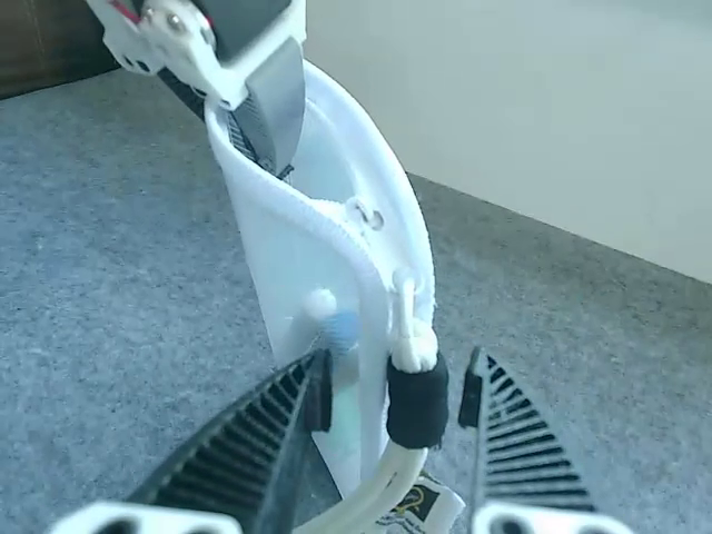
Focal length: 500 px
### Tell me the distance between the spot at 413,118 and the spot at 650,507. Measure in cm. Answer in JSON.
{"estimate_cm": 41.8}

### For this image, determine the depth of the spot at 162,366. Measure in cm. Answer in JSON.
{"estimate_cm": 32.1}

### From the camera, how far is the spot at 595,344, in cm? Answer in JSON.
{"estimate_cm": 38.8}

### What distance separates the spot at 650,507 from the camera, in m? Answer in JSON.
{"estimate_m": 0.290}

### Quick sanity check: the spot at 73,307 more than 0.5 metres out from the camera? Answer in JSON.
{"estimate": false}

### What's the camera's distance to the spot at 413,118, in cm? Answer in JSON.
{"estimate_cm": 55.4}

